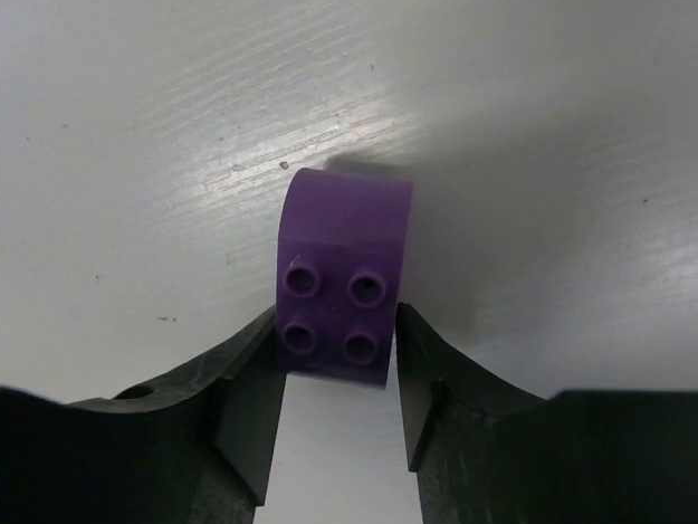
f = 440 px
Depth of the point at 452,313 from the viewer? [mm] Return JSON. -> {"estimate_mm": 146}
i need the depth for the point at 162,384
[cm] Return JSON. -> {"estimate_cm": 8}
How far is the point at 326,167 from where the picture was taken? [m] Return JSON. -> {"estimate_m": 0.14}
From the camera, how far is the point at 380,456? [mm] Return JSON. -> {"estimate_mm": 170}
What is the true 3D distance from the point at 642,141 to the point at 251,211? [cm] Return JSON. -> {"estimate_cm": 12}
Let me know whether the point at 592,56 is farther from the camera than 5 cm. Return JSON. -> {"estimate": true}
